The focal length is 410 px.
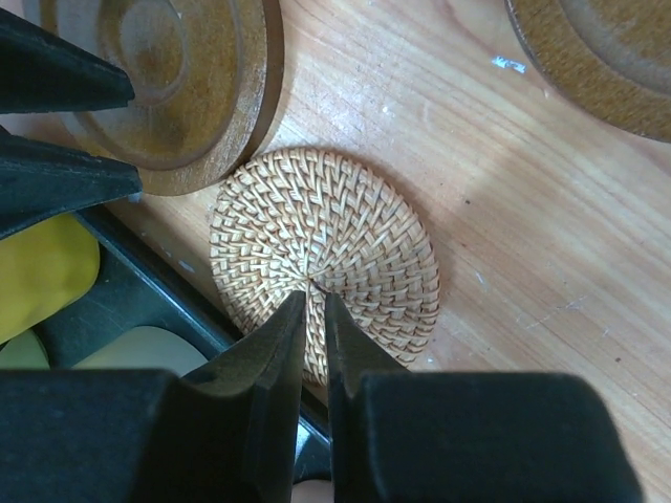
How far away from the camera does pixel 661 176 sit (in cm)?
10.9

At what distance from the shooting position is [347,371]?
78 millimetres

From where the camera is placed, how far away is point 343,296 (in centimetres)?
16.0

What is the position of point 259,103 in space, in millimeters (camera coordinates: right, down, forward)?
(-24, -49, 136)

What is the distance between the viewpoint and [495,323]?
142 mm

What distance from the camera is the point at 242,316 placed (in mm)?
179

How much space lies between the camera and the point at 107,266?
0.21 meters

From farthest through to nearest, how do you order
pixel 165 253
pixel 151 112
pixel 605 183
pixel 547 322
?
pixel 165 253, pixel 151 112, pixel 547 322, pixel 605 183

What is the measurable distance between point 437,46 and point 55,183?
119 mm

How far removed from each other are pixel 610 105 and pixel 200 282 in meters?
0.17

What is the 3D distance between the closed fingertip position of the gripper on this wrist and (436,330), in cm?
4.7

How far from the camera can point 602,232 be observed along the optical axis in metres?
0.12

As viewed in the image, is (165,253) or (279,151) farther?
(165,253)

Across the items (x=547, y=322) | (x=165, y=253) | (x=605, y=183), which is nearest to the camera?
(x=605, y=183)

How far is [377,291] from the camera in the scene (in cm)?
15.4

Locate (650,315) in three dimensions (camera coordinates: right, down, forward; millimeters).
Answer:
(96, 20, 122)

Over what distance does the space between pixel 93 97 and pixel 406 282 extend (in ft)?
0.41

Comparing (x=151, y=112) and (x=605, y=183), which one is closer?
(x=605, y=183)

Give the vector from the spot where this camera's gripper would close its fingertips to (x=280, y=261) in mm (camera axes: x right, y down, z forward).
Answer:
(-15, -14, 17)

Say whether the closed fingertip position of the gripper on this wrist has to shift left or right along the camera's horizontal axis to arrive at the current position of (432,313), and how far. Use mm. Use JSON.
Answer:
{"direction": "right", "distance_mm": 42}

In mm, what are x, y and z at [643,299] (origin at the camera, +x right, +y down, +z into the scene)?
(93, 15, 121)

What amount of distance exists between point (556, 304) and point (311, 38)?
0.383ft

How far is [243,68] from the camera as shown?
0.13 metres

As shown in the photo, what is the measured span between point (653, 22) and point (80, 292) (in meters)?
0.24

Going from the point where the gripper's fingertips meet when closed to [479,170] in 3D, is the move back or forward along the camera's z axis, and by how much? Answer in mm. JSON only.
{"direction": "back", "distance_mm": 23}

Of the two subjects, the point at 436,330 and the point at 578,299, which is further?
the point at 436,330

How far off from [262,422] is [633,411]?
0.444 feet
